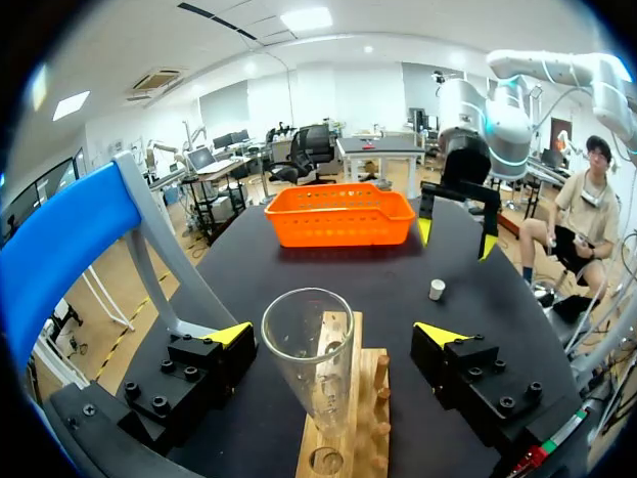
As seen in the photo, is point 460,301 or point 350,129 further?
point 350,129

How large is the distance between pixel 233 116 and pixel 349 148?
4652 mm

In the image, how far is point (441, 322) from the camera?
251 millimetres

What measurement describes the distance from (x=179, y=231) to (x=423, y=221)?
10.229ft

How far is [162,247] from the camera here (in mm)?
165

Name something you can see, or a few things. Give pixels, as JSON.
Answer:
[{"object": "glass test tube", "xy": [307, 349]}]

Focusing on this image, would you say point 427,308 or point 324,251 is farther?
point 324,251

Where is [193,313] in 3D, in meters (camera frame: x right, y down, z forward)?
(-0.218, 0.126, 0.315)

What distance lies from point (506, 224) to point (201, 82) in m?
5.88

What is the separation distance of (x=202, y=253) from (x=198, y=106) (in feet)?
16.89

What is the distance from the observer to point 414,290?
313 millimetres

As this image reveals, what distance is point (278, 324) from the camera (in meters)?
0.10

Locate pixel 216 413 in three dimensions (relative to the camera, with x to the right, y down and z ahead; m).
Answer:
(-0.125, 0.202, 0.172)

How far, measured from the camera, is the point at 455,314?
0.26 m

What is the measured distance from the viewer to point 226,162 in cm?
204.3

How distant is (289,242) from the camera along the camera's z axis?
17.69 inches

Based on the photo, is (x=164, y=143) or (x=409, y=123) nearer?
(x=164, y=143)

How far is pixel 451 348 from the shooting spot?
0.06 m
